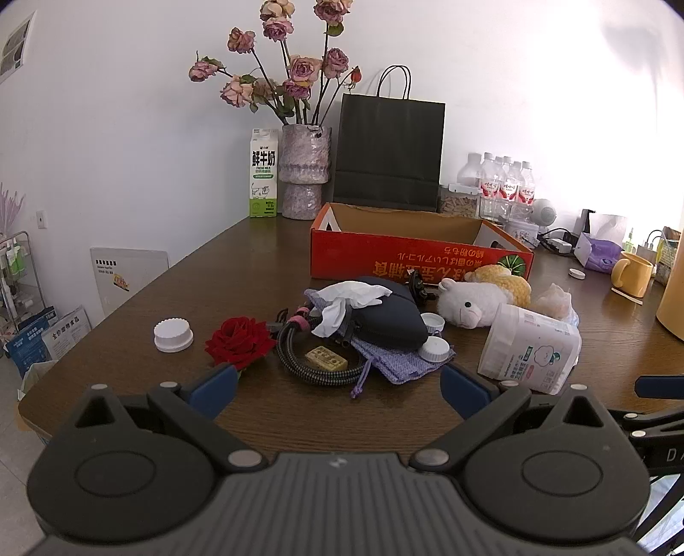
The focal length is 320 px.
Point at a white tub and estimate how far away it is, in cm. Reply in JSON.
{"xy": [528, 349], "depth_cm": 22.8}
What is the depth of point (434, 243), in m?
0.40
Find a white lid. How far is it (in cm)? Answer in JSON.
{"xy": [173, 335], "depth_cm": 27.0}
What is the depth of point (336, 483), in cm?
5.2
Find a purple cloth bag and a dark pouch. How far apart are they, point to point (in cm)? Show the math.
Purple cloth bag: pixel (396, 362), depth: about 25.3 cm
Dark pouch: pixel (391, 317), depth: about 27.5 cm
Offset in the image plane: about 3.5 cm
Depth offset = 27.5 - 25.3 = 2.2 cm
Total distance = sqrt(offset in the image plane^2 + depth offset^2) = sqrt(3.5^2 + 2.2^2) = 4.1 cm
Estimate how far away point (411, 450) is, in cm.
19.2
